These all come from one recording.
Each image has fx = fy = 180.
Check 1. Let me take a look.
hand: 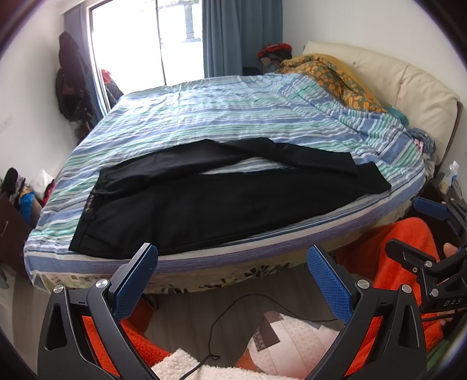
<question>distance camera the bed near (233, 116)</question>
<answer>84.4 cm</answer>
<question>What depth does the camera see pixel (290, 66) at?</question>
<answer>153.3 cm</answer>
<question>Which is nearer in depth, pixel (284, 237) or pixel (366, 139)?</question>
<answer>pixel (284, 237)</answer>
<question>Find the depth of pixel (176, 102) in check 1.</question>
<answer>110.4 cm</answer>
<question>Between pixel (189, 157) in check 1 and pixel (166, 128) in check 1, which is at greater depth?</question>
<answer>pixel (166, 128) in check 1</answer>
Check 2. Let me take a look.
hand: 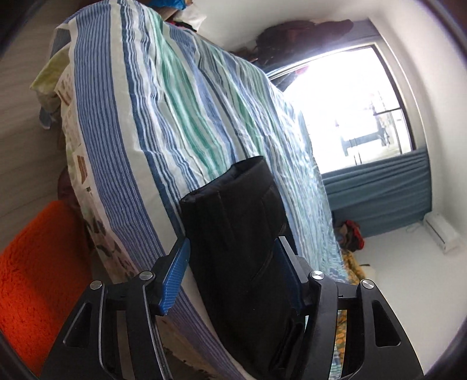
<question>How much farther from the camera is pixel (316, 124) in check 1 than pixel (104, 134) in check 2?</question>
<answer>66.7 cm</answer>
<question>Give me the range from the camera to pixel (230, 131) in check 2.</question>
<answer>27.7 cm</answer>
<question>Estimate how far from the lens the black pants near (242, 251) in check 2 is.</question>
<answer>15.4 cm</answer>
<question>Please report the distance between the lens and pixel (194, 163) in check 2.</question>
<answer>18.4 cm</answer>
